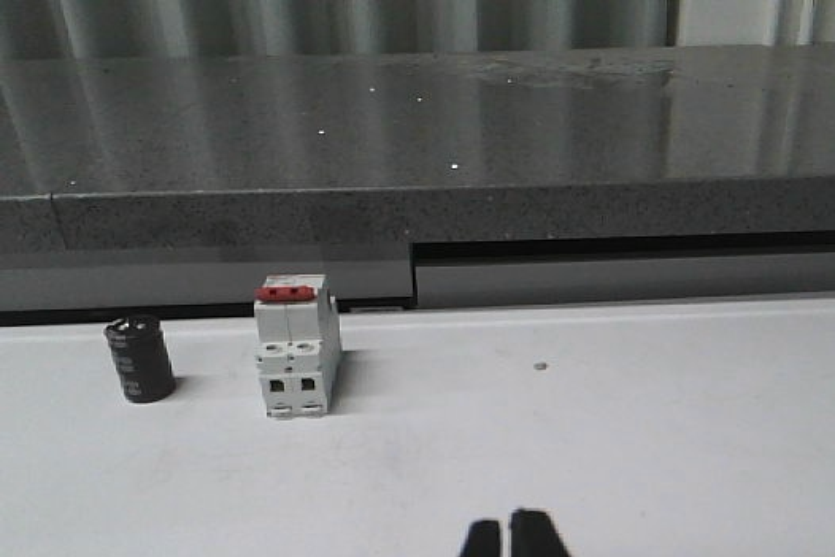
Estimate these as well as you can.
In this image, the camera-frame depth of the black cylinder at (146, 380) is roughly 470 millimeters.
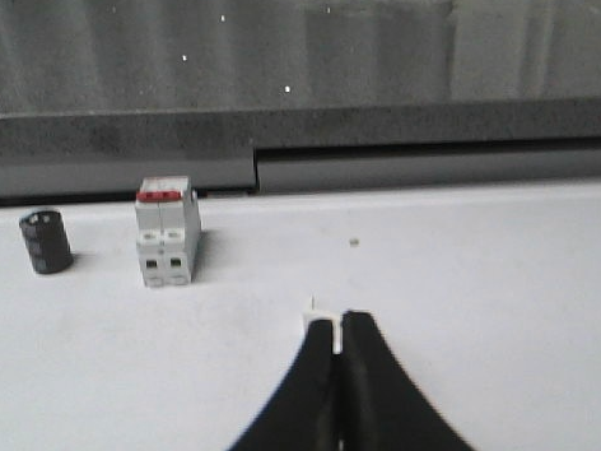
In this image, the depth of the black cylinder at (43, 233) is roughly 481 millimeters.
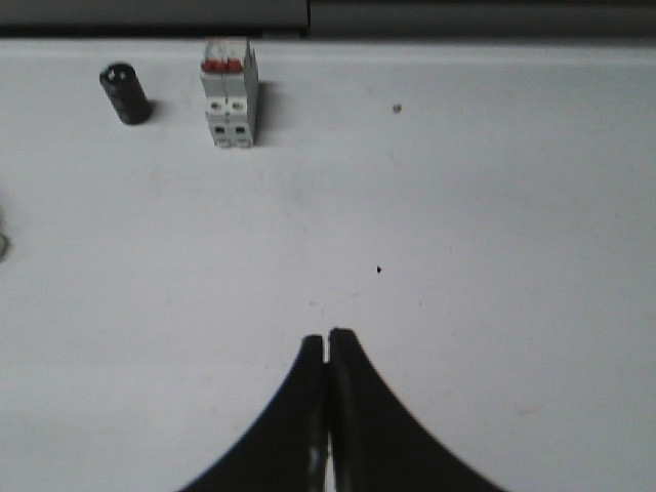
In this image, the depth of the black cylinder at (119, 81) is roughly 433 millimeters.
